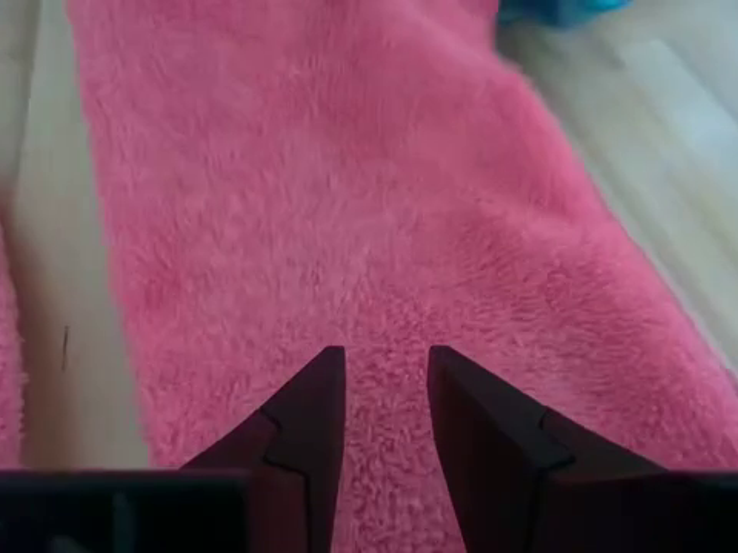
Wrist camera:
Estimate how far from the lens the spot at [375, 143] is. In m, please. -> 0.167
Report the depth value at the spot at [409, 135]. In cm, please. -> 16.7
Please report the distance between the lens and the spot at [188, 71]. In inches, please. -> 7.2
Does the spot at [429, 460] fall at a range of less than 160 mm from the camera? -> Yes.
